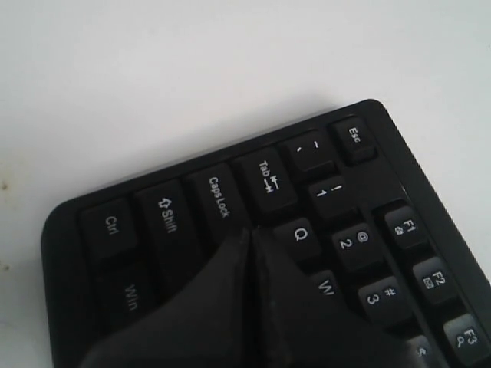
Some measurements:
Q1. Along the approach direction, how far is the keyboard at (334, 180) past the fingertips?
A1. 2.7 centimeters.

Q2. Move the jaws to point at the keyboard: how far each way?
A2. 3.2 centimeters to the right, 2.1 centimeters up.

